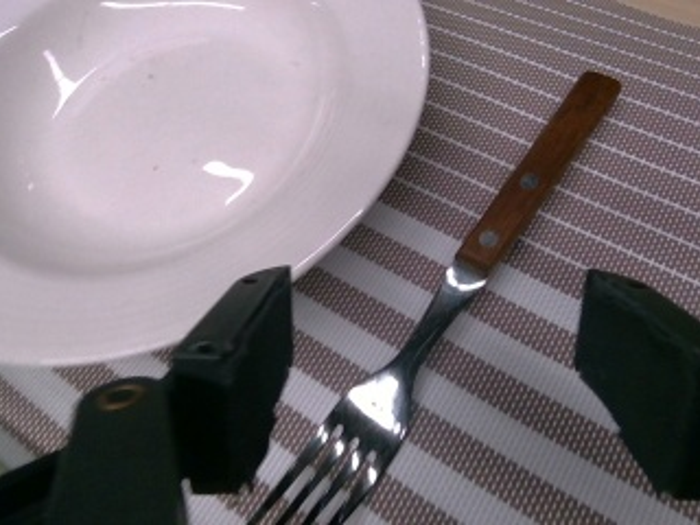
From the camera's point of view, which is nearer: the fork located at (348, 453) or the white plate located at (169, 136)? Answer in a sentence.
Comparing the fork located at (348, 453) and the white plate located at (169, 136), the smaller distance from the camera belongs to the fork.
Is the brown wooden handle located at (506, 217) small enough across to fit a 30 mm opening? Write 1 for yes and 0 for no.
1
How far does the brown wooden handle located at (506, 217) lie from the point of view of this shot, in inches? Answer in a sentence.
The distance from the camera to the brown wooden handle located at (506, 217) is 6.5 in.
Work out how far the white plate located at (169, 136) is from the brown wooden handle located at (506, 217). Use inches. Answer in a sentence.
distance from the white plate located at (169, 136) to the brown wooden handle located at (506, 217) is roughly 5.6 in
